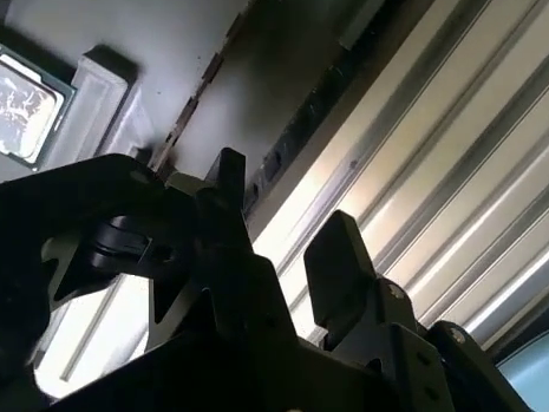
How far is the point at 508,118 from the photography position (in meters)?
0.183

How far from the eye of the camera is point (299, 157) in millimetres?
176

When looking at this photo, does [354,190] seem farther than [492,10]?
Yes

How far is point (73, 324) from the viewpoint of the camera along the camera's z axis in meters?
0.229

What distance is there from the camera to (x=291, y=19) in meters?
0.158

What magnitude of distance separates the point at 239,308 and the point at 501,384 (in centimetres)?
6.0

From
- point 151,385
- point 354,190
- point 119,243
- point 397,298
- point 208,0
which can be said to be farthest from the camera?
point 354,190

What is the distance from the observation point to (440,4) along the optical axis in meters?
0.164

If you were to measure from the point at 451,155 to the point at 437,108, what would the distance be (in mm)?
21

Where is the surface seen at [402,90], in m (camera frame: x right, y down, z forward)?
(0.048, -0.044, 0.178)

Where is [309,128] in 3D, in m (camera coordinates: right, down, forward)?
(0.012, -0.027, 0.164)

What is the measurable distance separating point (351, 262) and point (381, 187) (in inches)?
2.99

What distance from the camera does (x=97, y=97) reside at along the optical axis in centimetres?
16.1

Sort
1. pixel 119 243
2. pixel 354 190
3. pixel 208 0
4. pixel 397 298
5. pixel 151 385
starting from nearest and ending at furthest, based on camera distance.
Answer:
pixel 151 385 < pixel 119 243 < pixel 397 298 < pixel 208 0 < pixel 354 190

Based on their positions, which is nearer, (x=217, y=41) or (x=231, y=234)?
(x=231, y=234)

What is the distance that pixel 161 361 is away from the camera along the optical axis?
7.2 cm

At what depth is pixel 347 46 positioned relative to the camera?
14.4 cm

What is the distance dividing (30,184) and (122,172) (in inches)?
0.83

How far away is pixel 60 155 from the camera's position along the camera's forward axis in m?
0.170

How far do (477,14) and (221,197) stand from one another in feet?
0.382

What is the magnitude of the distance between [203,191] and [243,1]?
74 mm

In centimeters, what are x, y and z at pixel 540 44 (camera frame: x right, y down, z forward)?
(9.6, -5.8, 17.0)
